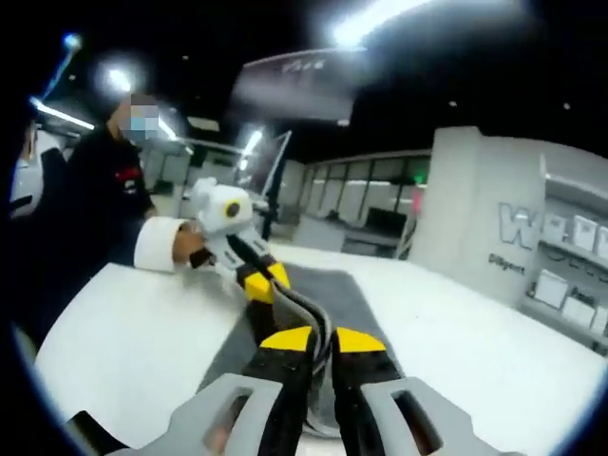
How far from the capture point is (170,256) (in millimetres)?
271

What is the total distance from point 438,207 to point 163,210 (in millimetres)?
4870

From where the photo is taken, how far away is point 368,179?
14.897 feet

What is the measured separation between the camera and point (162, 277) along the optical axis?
25.8 centimetres

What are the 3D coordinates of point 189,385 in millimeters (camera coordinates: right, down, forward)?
(-110, 128, 111)

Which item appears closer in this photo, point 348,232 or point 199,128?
point 348,232

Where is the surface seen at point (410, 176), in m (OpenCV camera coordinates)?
(1.835, -1.184, 3.538)

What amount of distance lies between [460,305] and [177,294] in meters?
0.70

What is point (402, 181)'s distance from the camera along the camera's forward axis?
370.5 cm

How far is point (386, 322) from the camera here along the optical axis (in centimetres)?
32.5

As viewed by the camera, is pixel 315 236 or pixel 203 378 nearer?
pixel 203 378

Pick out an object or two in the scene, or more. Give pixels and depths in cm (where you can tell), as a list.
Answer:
- towel (328, 290): 39.3 cm
- table (475, 351)

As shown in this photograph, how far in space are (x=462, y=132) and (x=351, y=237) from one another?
2193 millimetres

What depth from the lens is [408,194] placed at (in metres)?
3.57

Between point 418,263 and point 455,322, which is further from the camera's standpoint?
point 418,263

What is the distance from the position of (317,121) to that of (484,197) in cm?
250.2

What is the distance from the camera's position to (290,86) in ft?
1.91

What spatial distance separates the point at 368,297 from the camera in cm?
42.5
